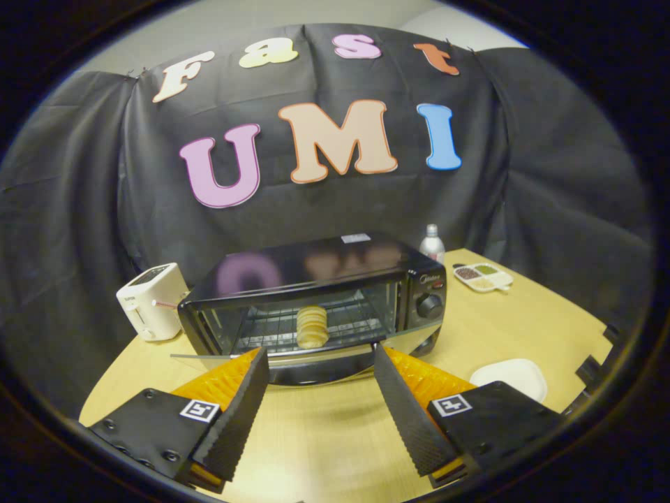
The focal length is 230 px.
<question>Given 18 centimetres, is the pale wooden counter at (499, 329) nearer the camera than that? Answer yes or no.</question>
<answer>No.</answer>
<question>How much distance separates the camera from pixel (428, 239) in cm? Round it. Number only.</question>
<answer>54</answer>
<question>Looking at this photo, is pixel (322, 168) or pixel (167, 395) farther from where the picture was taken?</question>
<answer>pixel (322, 168)</answer>
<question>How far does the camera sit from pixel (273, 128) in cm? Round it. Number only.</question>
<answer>61</answer>
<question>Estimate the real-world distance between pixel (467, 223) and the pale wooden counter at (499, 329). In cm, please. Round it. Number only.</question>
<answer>61</answer>
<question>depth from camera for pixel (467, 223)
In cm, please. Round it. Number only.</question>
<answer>82</answer>
